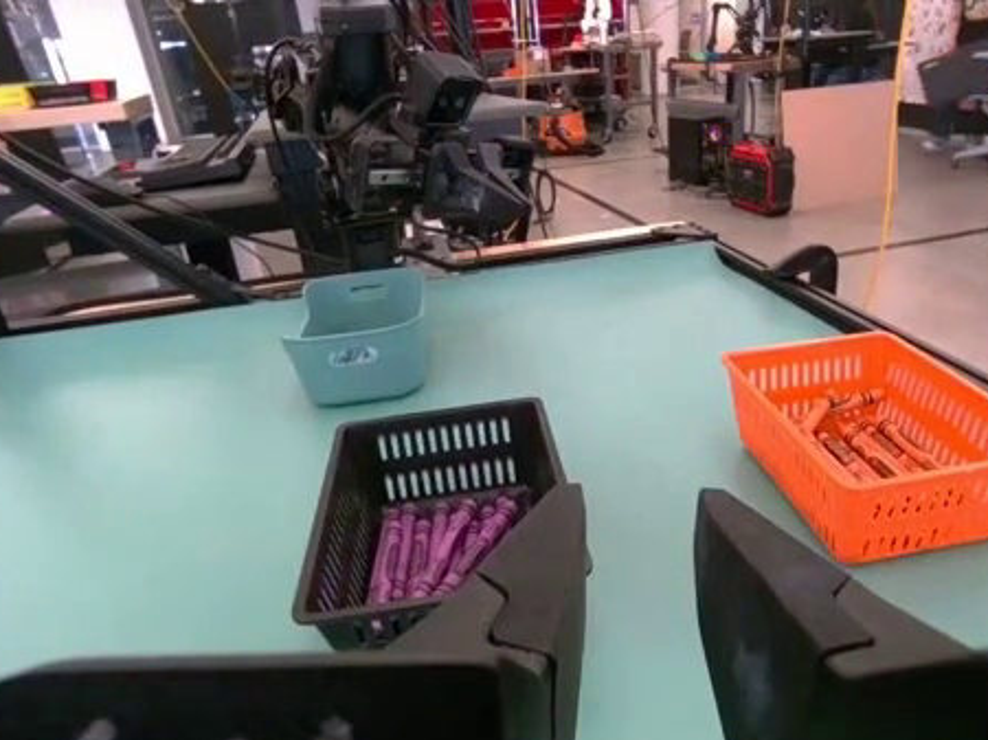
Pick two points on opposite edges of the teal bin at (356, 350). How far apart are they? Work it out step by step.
Real size ≈ 9.9 cm
Edges: (284, 345), (423, 330)
Apparent size = √((423 − 284)² + (345 − 330)²) = 140 px
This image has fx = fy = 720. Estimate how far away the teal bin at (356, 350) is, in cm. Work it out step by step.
Distance = focal length × real size ÷ apparent size = 720 × 9.9 ÷ 140 = 50.9 cm
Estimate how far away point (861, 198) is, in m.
4.006
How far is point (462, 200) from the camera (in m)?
0.554
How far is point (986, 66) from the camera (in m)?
3.932
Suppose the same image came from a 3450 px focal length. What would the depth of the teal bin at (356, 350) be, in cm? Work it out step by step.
Distance = focal length × real size ÷ apparent size = 3450 × 9.9 ÷ 140 = 244.0 cm
